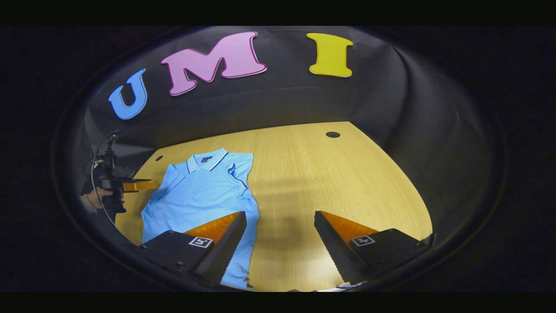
Give the depth of the shirt at column 200, row 195 relative to the camera. Give it in cm. No need to be exact. Digits only. 31
What depth does the camera see pixel column 368, row 117 at, in cm? No need to be exact. Digits only. 52
How far apart are the shirt at column 200, row 195 and pixel column 303, row 171 in real space, point to point, in cm? No need to be exact. Digits only. 30
Work out how much farther pixel column 267, row 145 lies from the camera than pixel column 190, row 232 does. Give it in cm. No need to be exact. Digits only. 39
Camera distance of pixel column 242, row 183, in cm? No need to be exact. Digits only. 33
